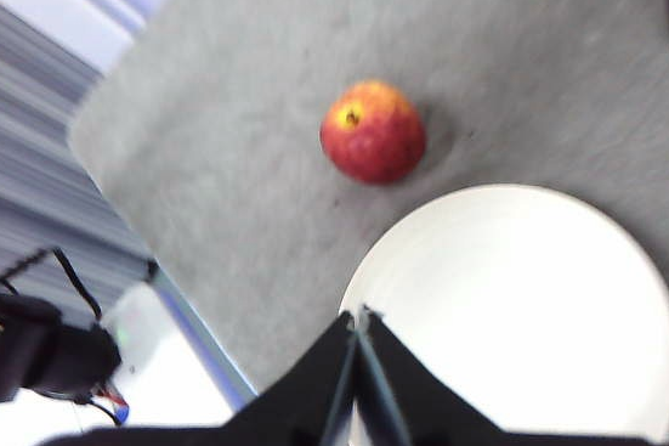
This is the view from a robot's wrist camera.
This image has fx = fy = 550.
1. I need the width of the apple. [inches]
about 2.9 inches
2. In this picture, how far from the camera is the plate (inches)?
about 13.5 inches
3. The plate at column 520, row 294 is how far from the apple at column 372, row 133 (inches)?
about 5.7 inches
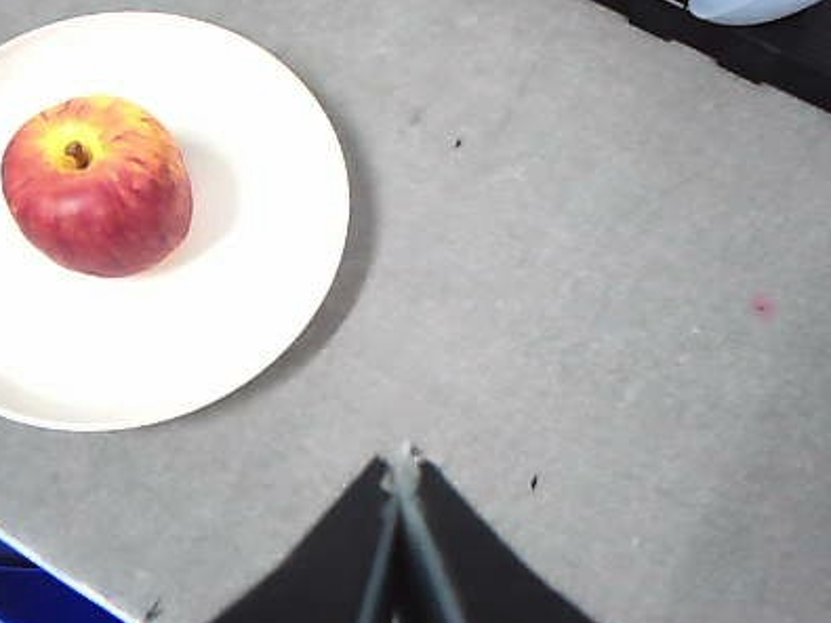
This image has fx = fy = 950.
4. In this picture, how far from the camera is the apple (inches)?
about 14.2 inches
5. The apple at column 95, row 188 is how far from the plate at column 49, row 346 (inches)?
about 3.5 inches
